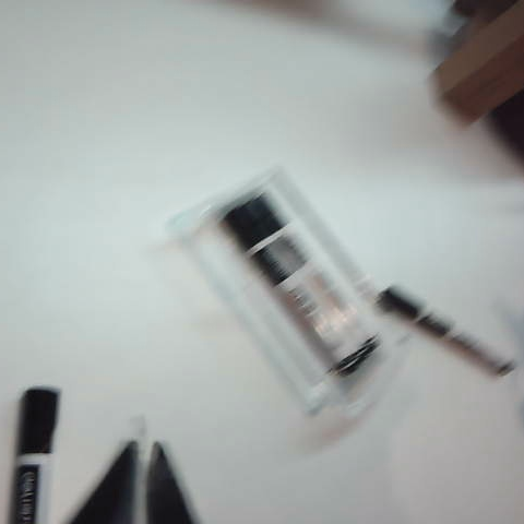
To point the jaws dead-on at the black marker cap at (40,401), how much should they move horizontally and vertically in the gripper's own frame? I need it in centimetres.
The sideways and vertical offset from the gripper's axis to the black marker cap at (40,401) is 6.8 centimetres to the left and 10.4 centimetres down.

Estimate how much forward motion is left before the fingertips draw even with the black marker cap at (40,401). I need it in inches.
4.8 inches.

